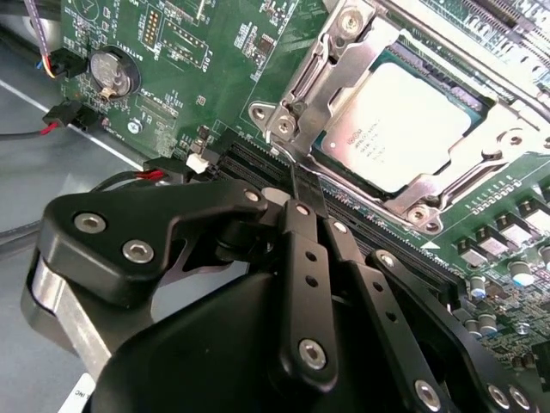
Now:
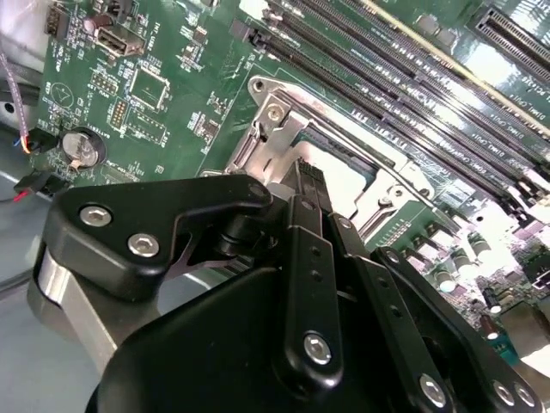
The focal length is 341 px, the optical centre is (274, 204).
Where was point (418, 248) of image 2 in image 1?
[526, 215]
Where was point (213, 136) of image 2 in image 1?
[266, 57]
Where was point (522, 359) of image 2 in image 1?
out of view
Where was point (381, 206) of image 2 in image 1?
[484, 158]
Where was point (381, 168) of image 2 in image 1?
[495, 104]
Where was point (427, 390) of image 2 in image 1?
on the gripper
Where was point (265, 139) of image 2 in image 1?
[334, 61]
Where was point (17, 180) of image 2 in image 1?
[47, 109]
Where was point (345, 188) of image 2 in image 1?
[438, 131]
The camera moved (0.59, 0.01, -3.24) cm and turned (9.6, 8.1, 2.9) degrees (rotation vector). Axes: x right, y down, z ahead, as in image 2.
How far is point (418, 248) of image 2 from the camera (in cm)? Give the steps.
Match in image 1: (526, 215)
Lens distortion: small
With the camera's turn undone = (526, 215) rotated by (-9.6, -8.1, -2.9) degrees = (463, 259)
Parallax in x = 463 - 418 = 45 px
Pixels from centre = 463 - 274 = 189 px
Depth = (focal length × move right - pixels from centre × move ahead) / parallax = (341 × 0.59 - 189 × (-3.24)) / 45 = (201.19 - (-612.36)) / 45 = 813.55 / 45 = 18.1 cm
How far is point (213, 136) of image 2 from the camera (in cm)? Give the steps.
Match in image 1: (266, 57)
Lens distortion: small
With the camera's turn undone = (266, 57) rotated by (-9.6, -8.1, -2.9) degrees = (213, 121)
Parallax in y = 121 - 136 = -15 px
Pixels from centre = 121 - 204 = -83 px
Depth = (focal length × move down - pixels from centre × move ahead) / parallax = (341 × 0.01 - (-83) × (-3.24)) / (-15) = (3.41 - 268.92) / (-15) = -265.51 / (-15) = 17.7 cm
